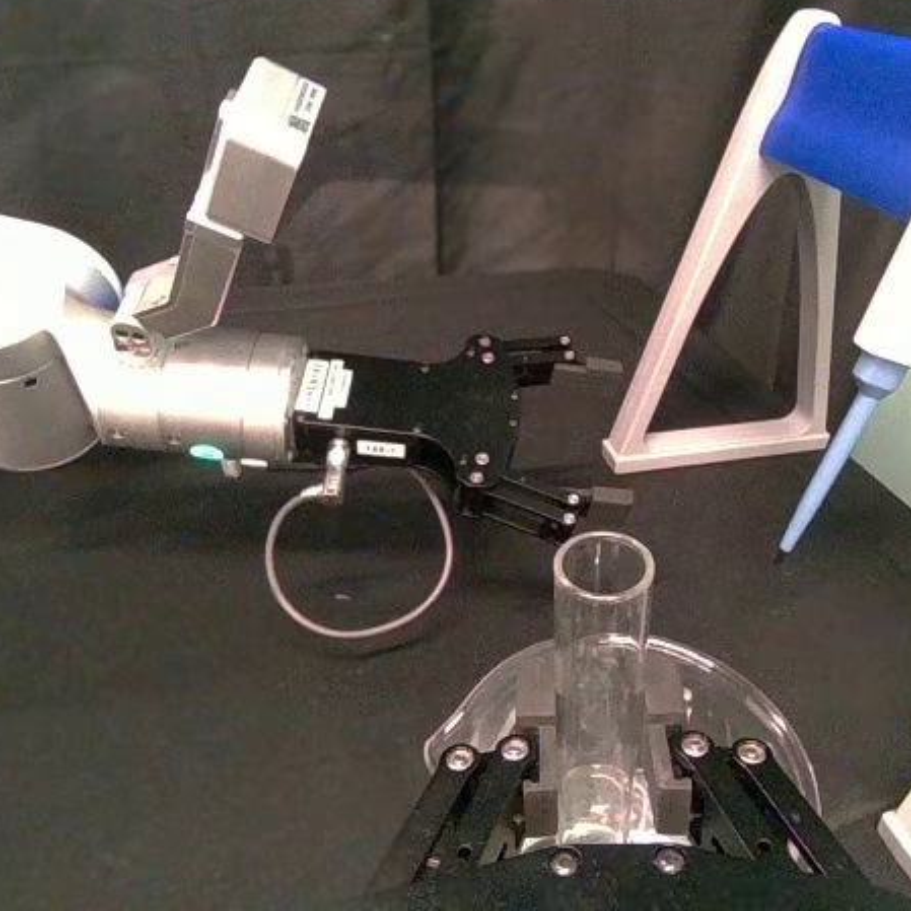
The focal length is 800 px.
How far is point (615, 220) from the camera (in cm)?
82.8
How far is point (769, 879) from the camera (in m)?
0.097
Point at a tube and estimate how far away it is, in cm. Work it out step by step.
Pixel: (603, 567)
Edges: (556, 687), (642, 687)
Size in the image = 642 - 556 = 86 px
True size ≈ 1.5 cm
Depth = focal length * true size / size in the image = 800 * 1.5 / 86 = 14.0 cm
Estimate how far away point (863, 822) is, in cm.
32.6
